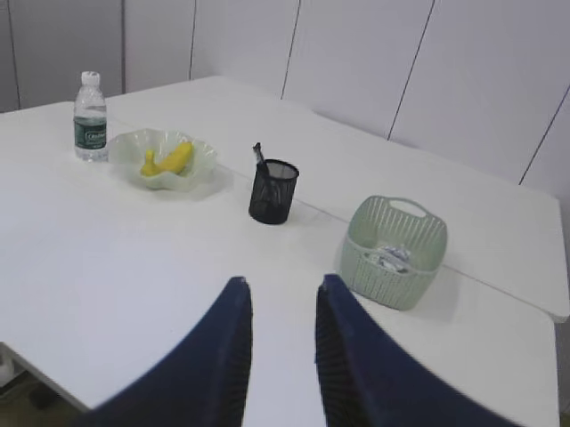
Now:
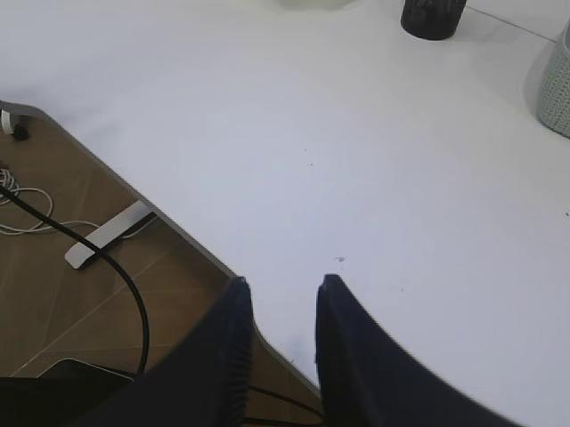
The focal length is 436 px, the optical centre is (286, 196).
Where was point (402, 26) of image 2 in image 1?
[249, 213]
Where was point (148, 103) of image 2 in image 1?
[33, 280]
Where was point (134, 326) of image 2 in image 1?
out of view
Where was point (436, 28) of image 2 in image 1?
[273, 216]
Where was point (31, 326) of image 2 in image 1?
out of view
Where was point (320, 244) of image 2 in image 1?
hidden
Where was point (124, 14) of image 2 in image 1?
[15, 202]
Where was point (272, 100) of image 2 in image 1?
[144, 273]
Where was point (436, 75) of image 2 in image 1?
[273, 251]
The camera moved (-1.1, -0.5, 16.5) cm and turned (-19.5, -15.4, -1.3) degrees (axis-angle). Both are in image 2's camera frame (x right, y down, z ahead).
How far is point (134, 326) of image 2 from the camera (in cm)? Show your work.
Match in image 1: out of view, so can't triangulate
Estimated depth ≈ 122.1 cm
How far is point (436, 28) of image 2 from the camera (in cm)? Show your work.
Match in image 1: (273, 216)
Lens distortion: small
With the camera's turn undone = (273, 216) rotated by (19.5, 15.4, 1.3) degrees = (397, 62)
Disparity in x = 397 - 436 = -39 px
Pixels from centre = 397 - 286 = 111 px
Depth = (focal length · move right - pixels from centre · move ahead) / disparity = (436 · (-1.1) - 111 · 16.5) / (-39) = (-479.6 - 1831.5) / (-39) = -2311.1 / (-39) = 59.3 cm
